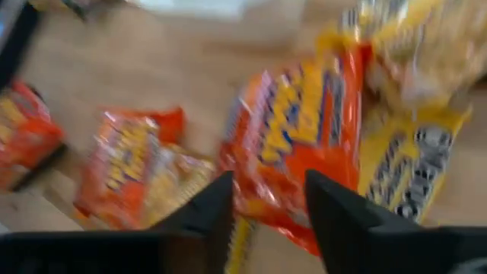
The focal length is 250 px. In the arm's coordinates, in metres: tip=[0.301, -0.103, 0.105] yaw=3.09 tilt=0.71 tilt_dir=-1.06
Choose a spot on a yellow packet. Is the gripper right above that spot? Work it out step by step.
Yellow packet: at (415, 164)
Where the gripper would land: (296, 183)
Error right in the image ~ 0.074 m
Error up in the image ~ 0.016 m
Image right, in the arm's axes = (cos(yaw), sin(yaw)) = (cos(3.09), sin(3.09)) = (-0.999, 0.052)
Image up, in the arm's axes = (-sin(yaw), cos(yaw)) = (-0.052, -0.999)
Move = error right * image right + error up * image up = 0.074 * (-0.999, 0.052) + 0.016 * (-0.052, -0.999) = (-0.075, -0.012) m
New position = tip + move = (0.301, -0.103) + (-0.075, -0.012) = (0.226, -0.115) m
Length of the move = sqrt((-0.075)**2 + (-0.012)**2) = 0.076 m
Lined up (within 0.02 m)? 0.076 >= 0.02, so no
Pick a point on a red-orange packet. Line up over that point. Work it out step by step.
Red-orange packet: at (304, 137)
Where the gripper would land: (296, 183)
Error right in the image ~ 0.007 m
Error up in the image ~ 0.027 m
Image right, in the arm's axes = (cos(yaw), sin(yaw)) = (cos(3.09), sin(3.09)) = (-0.999, 0.052)
Image up, in the arm's axes = (-sin(yaw), cos(yaw)) = (-0.052, -0.999)
Move = error right * image right + error up * image up = 0.007 * (-0.999, 0.052) + 0.027 * (-0.052, -0.999) = (-0.008, -0.027) m
New position = tip + move = (0.301, -0.103) + (-0.008, -0.027) = (0.293, -0.130) m
Length of the move = sqrt((-0.008)**2 + (-0.027)**2) = 0.028 m
Lined up to begin with (within 0.02 m)? 0.028 >= 0.02, so no
